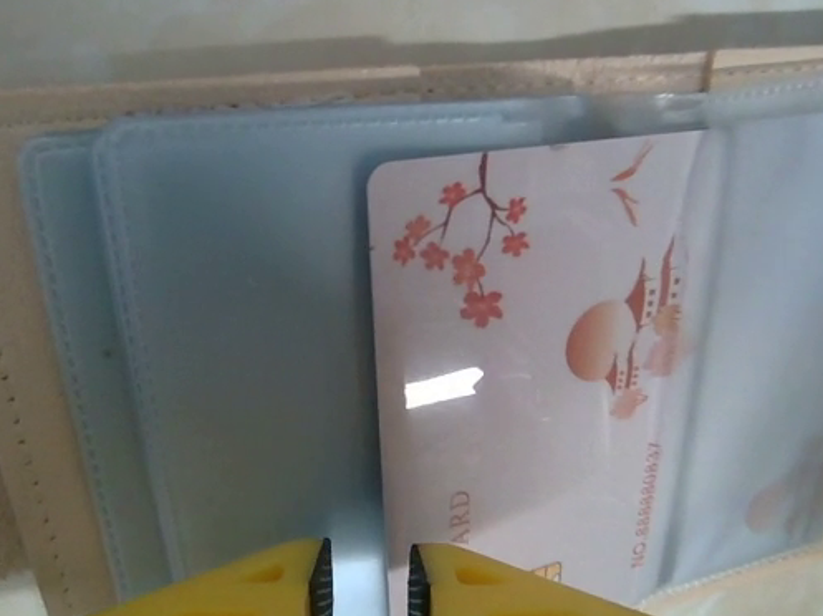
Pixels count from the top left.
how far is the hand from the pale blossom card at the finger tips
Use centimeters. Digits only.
3.1
